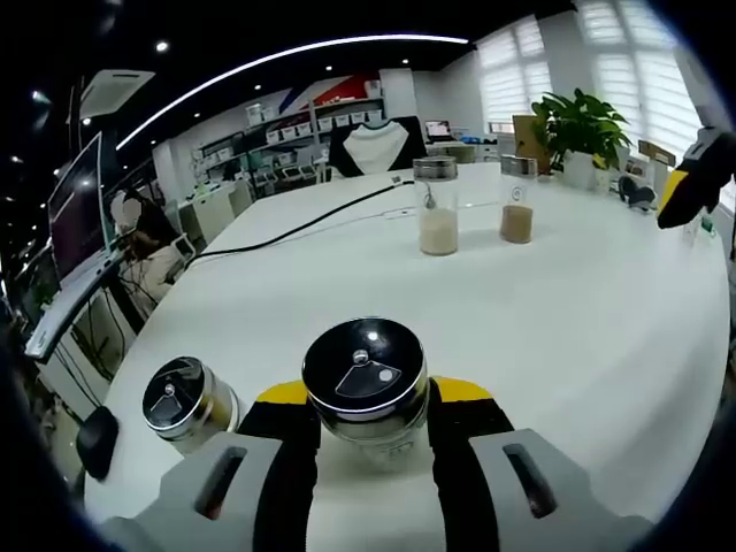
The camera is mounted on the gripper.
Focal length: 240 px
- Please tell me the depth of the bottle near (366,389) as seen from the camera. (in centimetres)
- 7.1 cm
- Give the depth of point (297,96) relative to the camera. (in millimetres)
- 3830 mm
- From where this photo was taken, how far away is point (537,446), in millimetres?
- 45 mm
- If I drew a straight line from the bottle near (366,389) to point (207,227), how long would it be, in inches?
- 138.9 in
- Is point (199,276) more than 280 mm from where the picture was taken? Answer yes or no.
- Yes
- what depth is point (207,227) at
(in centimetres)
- 266.8 cm
